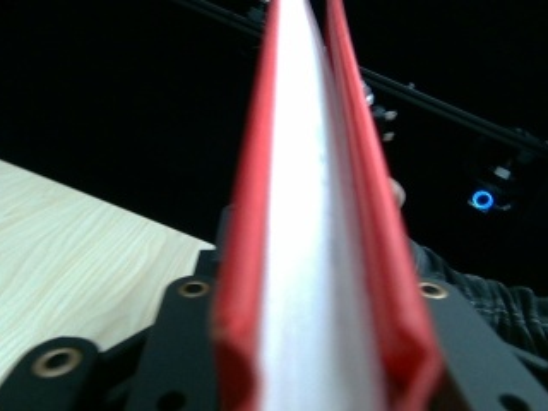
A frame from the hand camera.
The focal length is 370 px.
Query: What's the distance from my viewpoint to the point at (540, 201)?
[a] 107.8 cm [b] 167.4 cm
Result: [a] 107.8 cm
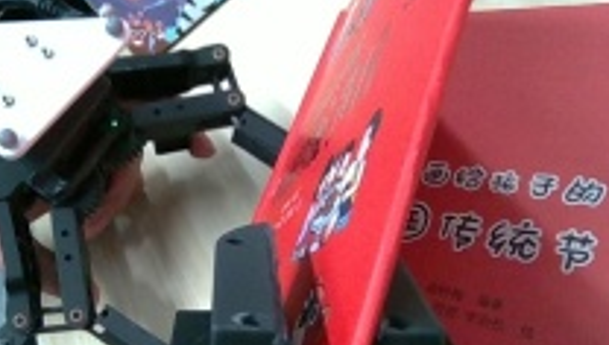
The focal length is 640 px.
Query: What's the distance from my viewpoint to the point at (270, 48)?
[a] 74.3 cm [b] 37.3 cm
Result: [b] 37.3 cm
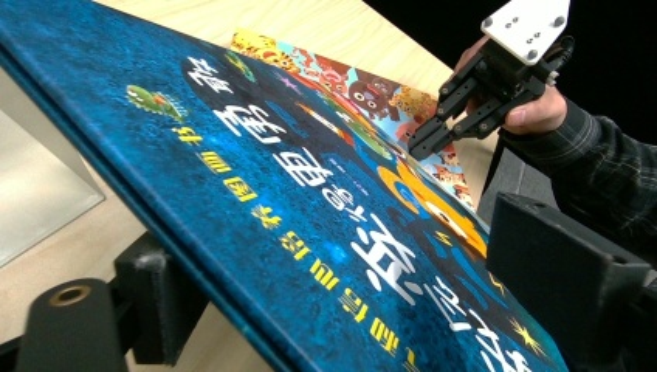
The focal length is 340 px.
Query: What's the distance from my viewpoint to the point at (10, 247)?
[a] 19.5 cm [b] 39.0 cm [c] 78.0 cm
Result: [a] 19.5 cm
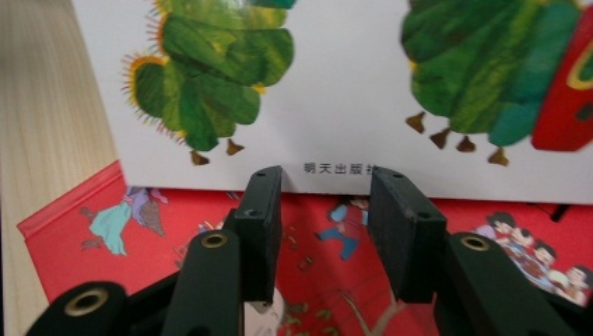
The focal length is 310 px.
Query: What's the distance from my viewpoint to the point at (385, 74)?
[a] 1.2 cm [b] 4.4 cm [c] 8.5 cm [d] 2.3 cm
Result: [c] 8.5 cm
